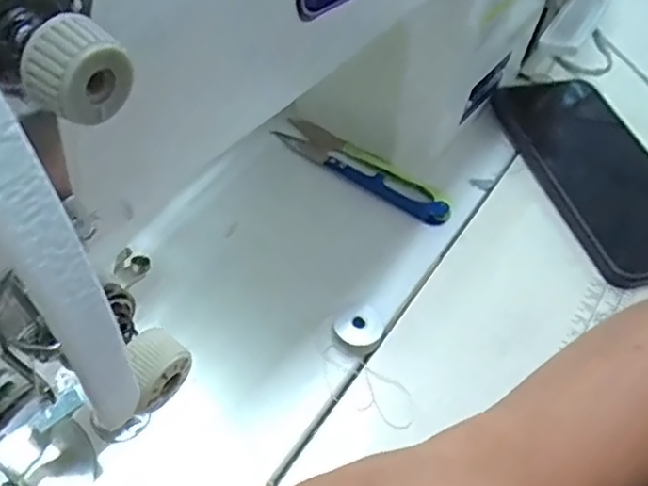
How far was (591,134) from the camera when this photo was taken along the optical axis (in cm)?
42.8

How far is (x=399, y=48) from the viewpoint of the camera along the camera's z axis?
0.317 m

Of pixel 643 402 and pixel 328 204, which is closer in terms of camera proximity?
pixel 643 402

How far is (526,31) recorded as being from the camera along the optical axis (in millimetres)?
435

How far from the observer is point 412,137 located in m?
0.369

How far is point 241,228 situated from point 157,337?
0.193m

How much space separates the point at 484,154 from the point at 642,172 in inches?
3.96

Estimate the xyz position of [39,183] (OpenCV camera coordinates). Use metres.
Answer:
(-0.038, -0.008, 0.085)

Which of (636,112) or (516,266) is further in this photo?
(636,112)

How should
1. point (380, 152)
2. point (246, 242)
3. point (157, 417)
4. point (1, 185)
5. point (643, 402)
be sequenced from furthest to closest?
point (380, 152), point (246, 242), point (157, 417), point (643, 402), point (1, 185)

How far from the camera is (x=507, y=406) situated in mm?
254

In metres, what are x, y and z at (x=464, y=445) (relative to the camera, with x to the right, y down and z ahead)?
(0.053, 0.076, 0.237)

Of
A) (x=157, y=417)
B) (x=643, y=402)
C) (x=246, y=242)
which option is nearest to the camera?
(x=643, y=402)

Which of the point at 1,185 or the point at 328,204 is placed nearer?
the point at 1,185

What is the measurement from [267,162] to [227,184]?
31mm

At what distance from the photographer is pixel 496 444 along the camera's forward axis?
24.0cm

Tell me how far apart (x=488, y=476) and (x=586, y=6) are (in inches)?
12.60

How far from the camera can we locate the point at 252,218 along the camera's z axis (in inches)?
13.97

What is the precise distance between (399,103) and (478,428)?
7.24 inches

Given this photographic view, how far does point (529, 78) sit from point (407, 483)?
0.344 m

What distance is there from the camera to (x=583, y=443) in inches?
9.73

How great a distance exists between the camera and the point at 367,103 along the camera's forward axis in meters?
0.367

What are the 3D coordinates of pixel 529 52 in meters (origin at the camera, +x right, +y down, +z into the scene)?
(0.148, -0.137, 0.454)
